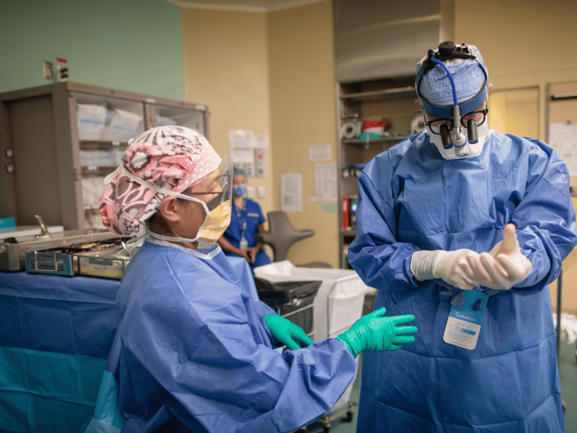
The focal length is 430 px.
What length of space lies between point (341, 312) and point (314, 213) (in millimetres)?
2493

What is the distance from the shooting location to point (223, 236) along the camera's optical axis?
3692 millimetres

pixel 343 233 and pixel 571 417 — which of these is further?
pixel 343 233

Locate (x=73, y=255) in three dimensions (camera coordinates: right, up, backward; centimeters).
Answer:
(-92, -17, -184)

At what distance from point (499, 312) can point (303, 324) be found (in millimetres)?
1087

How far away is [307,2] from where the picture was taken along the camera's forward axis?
4.53m

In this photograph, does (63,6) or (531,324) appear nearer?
(531,324)

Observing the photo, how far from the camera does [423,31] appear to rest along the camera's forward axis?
13.0 ft

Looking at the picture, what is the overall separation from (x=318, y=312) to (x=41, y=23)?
3.12 m

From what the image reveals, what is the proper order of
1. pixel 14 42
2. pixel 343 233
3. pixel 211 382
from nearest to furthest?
pixel 211 382 < pixel 14 42 < pixel 343 233

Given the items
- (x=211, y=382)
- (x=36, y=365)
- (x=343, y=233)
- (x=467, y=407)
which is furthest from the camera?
(x=343, y=233)

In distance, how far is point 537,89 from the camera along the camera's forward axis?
12.1 feet

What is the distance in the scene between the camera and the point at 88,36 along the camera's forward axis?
3745 mm

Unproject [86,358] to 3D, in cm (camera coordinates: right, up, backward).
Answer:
(-83, -58, -176)

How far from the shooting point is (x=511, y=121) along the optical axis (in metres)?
3.85

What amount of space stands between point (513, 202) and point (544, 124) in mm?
2983

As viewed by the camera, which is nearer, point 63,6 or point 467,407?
point 467,407

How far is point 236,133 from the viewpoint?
4.77 metres

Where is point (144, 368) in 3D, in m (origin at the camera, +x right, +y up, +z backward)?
(-0.31, -0.33, -0.93)

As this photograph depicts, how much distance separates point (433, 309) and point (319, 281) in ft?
3.24

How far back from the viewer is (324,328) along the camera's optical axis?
2.24 metres

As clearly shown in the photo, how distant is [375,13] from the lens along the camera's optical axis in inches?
164

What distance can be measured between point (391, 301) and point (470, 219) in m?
0.36
